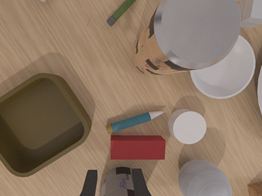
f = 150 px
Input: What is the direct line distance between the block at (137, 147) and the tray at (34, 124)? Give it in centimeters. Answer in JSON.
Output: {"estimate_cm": 16.4}
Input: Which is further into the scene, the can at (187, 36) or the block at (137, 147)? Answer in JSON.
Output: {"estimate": "block"}
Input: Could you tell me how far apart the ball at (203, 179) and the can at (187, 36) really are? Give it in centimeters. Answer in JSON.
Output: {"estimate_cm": 18.5}
